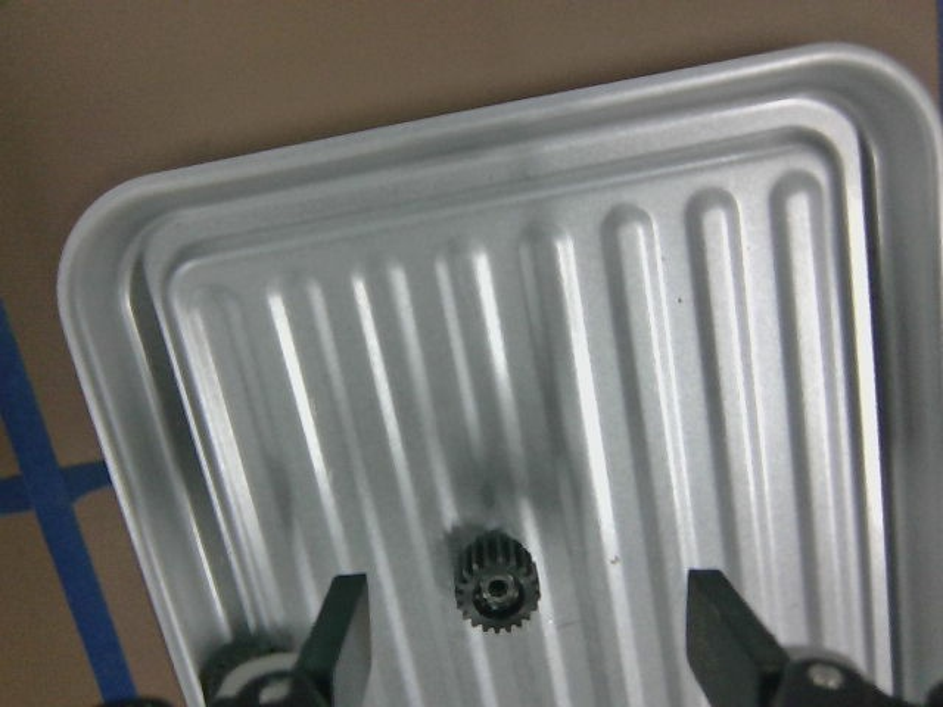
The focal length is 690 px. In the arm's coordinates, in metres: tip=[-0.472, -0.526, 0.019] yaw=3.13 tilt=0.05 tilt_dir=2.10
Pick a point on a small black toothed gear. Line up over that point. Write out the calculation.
Small black toothed gear: at (495, 573)
Where the gripper would land: (520, 578)
Offset right in the picture ≈ -0.006 m
Offset up in the picture ≈ 0.001 m
Picture right, in the arm's axes = (cos(yaw), sin(yaw)) = (cos(3.13), sin(3.13)) = (-1.000, 0.012)
Picture up, in the arm's axes = (-sin(yaw), cos(yaw)) = (-0.012, -1.000)
Move = offset right × picture right + offset up × picture up = -0.006 × (-1.000, 0.012) + 0.001 × (-0.012, -1.000) = (0.006, -0.001) m
New position = tip + move = (-0.472, -0.526) + (0.006, -0.001) = (-0.466, -0.527) m
Distance to move = √(0.006² + (-0.001)²) = 0.006 m
Lined up already (within 0.02 m)? 0.006 < 0.02, so yes
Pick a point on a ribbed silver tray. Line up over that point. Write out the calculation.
Ribbed silver tray: at (568, 323)
Where the gripper would land: (520, 578)
Offset right in the picture ≈ 0.013 m
Offset up in the picture ≈ 0.062 m
Picture right, in the arm's axes = (cos(yaw), sin(yaw)) = (cos(3.13), sin(3.13)) = (-1.000, 0.012)
Picture up, in the arm's axes = (-sin(yaw), cos(yaw)) = (-0.012, -1.000)
Move = offset right × picture right + offset up × picture up = 0.013 × (-1.000, 0.012) + 0.062 × (-0.012, -1.000) = (-0.014, -0.062) m
New position = tip + move = (-0.472, -0.526) + (-0.014, -0.062) = (-0.486, -0.588) m
Distance to move = √((-0.014)² + (-0.062)²) = 0.064 m
Lined up already (within 0.02 m)? 0.064 ≥ 0.02, so no
